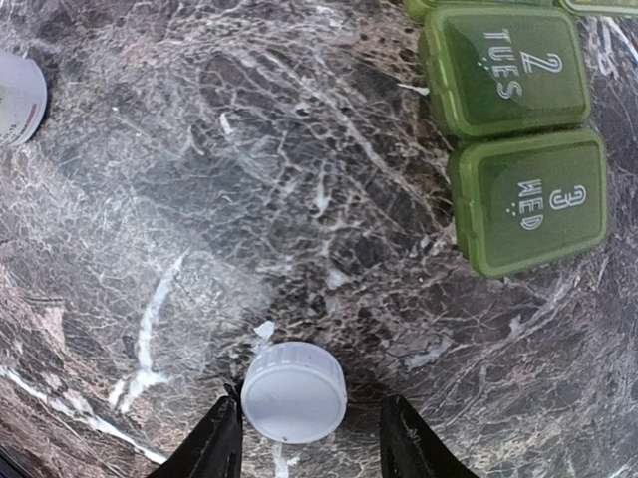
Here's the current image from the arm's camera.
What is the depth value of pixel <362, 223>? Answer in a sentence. The camera sees pixel <362, 223> at a depth of 8.8 centimetres.
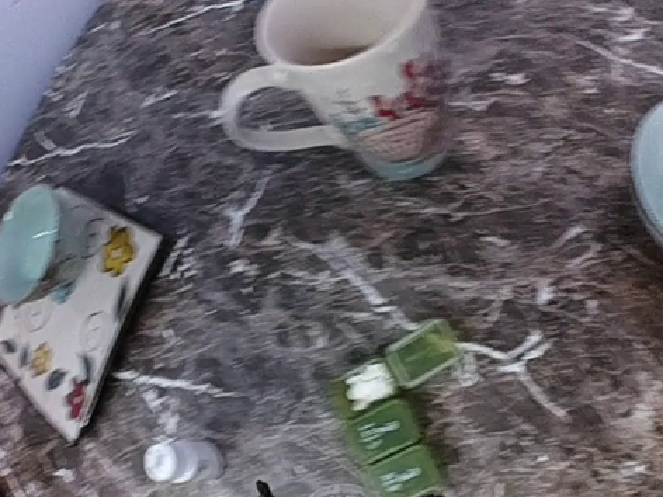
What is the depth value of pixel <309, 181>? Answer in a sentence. The camera sees pixel <309, 181> at a depth of 36.8 centimetres.
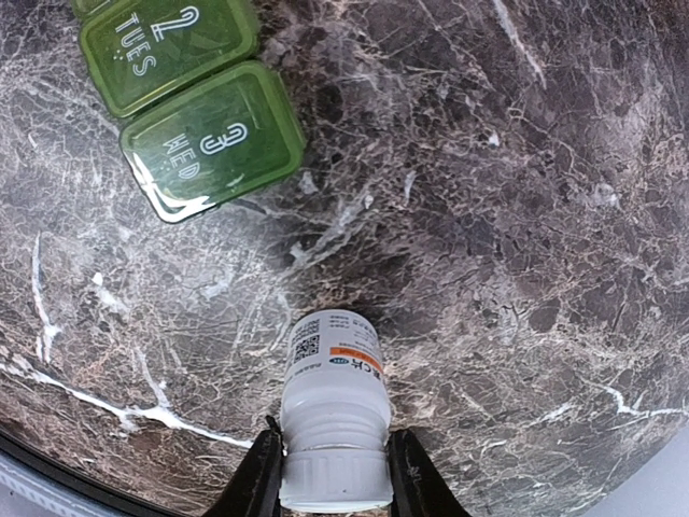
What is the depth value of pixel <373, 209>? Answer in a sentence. The camera sees pixel <373, 209> at a depth of 11.3 centimetres.
